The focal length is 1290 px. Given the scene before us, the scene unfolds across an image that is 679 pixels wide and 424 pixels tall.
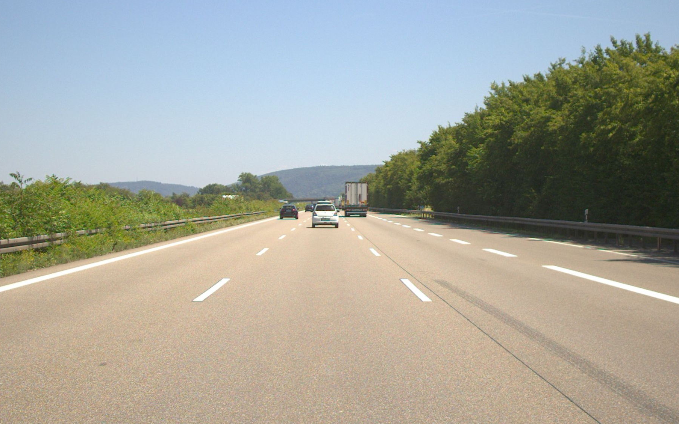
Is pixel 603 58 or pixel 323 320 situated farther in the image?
pixel 603 58

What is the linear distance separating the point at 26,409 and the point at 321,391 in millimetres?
2315

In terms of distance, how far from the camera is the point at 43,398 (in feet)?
32.3

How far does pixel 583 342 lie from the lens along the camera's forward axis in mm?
13998

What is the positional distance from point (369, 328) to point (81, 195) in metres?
27.2

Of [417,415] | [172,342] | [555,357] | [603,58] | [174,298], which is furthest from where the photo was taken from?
[603,58]

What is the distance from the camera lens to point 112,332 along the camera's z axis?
14.7 metres

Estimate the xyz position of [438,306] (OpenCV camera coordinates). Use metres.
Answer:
(1.43, 1.35, 18.59)

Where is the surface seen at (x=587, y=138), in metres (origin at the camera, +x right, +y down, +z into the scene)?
(11.49, -3.40, 59.78)

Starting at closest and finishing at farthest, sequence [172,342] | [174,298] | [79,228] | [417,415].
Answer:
[417,415] < [172,342] < [174,298] < [79,228]

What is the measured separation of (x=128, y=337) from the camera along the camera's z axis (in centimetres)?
1431

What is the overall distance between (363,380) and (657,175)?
142 feet

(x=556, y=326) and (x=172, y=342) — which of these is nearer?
(x=172, y=342)

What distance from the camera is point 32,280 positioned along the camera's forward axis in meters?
24.3

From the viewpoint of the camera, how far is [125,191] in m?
49.2

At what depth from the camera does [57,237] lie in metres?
32.5

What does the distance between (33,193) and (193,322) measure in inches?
640

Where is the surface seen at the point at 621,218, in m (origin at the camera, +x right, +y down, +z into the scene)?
(12.60, 0.28, 57.57)

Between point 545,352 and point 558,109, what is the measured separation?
2270 inches

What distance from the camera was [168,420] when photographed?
8959 mm

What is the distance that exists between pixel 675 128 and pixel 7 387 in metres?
41.2

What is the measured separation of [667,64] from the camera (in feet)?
171

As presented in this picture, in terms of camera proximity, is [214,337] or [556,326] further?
[556,326]
